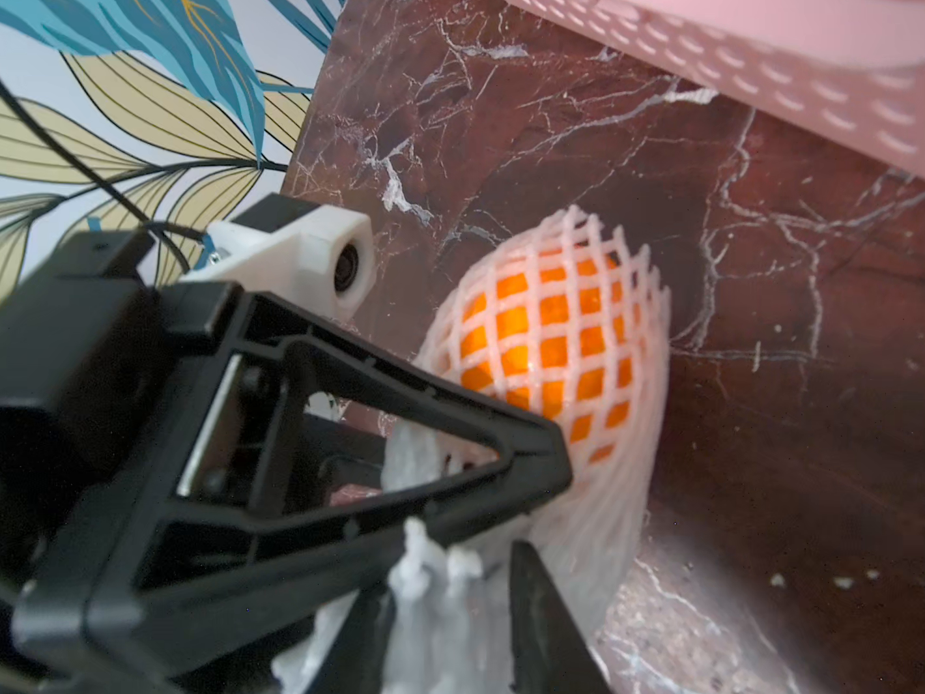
In the left-right direction, how far is the pink basket at (910,42) from the fingers? A rough figure will do.
=> Estimate: 0.07 metres to the right.
Is the pink basket at (910,42) higher or lower than the gripper's aim point in the wrist camera, and by what distance? A rough figure will do.
=> About 0.09 metres up.
Estimate depth: the pink basket at (910,42). A rough figure will do.
=> It's about 0.07 metres away.
